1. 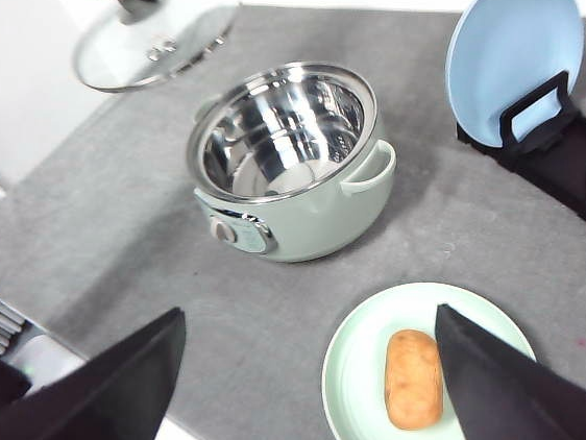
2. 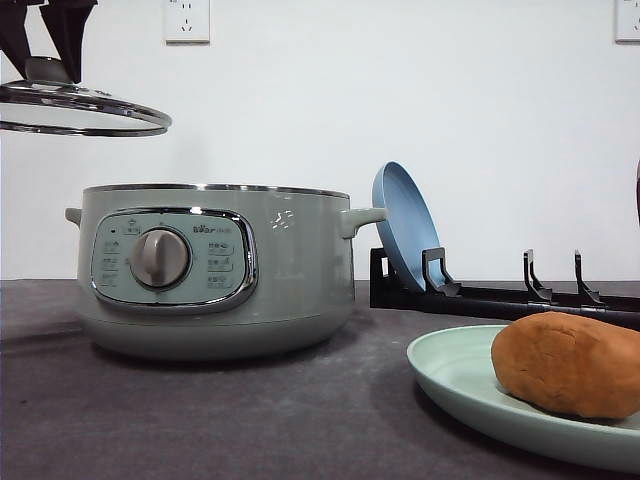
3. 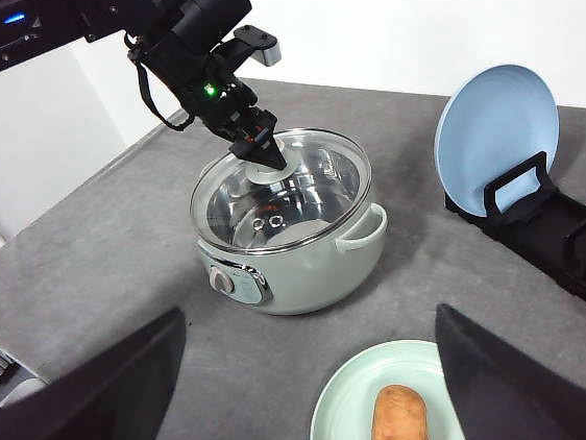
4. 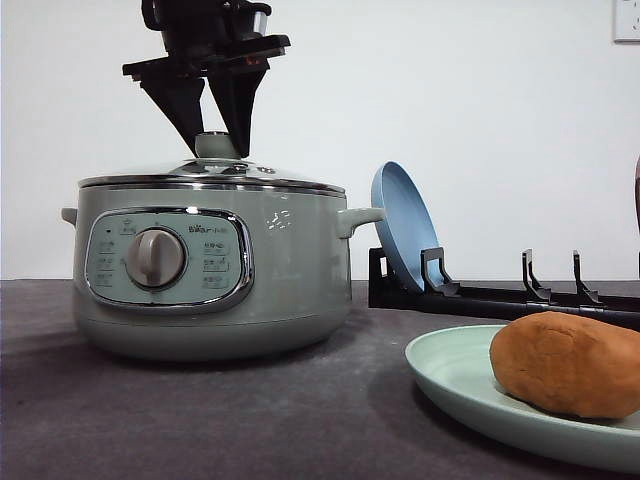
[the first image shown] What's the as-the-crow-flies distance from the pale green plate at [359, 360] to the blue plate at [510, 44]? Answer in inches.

16.3in.

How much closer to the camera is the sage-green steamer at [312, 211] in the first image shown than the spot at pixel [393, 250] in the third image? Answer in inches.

6.2in.

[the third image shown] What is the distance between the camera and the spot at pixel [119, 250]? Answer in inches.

32.0in.

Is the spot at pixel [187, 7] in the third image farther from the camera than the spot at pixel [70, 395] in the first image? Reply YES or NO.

YES.

